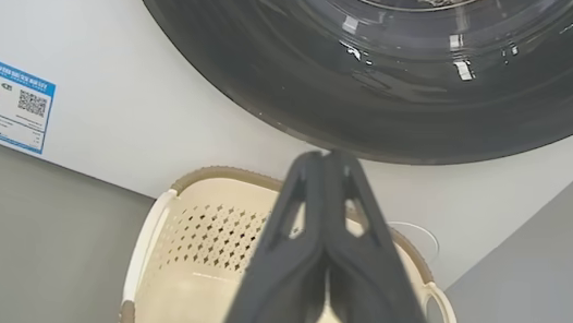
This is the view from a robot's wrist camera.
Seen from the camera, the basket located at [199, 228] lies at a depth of 57.4 cm.
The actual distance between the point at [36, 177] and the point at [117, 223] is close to 9.3 cm.
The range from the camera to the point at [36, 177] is 57.6 cm.
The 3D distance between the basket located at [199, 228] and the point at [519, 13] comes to 37.3 cm.
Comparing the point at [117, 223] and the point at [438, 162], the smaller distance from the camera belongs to the point at [438, 162].
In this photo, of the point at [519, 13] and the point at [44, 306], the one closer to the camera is the point at [519, 13].
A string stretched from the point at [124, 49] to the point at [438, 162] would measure 30.2 cm.
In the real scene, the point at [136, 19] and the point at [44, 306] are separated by 25.6 cm, point to point.
